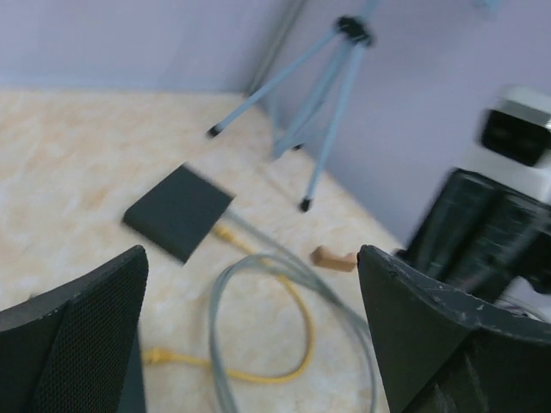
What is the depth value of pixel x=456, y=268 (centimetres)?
Pixel x=456, y=268 appears at a camera distance of 23.9 centimetres.
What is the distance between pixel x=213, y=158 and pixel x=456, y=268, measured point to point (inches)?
A string stretched from pixel x=213, y=158 to pixel x=456, y=268 would measure 20.6 inches.
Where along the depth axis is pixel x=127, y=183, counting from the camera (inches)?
From the lens, pixel x=127, y=183 is about 21.0 inches away.
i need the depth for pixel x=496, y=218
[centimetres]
Pixel x=496, y=218 has a depth from the camera of 23.8 centimetres.
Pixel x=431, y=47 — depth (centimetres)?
In this image, the depth of pixel x=431, y=47 is roughly 75.6 centimetres.
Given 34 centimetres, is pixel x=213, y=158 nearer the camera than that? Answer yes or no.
no
